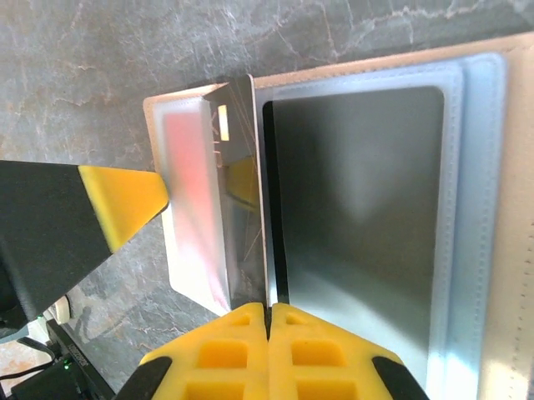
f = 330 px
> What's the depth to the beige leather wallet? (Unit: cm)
Close to 7.8 cm.
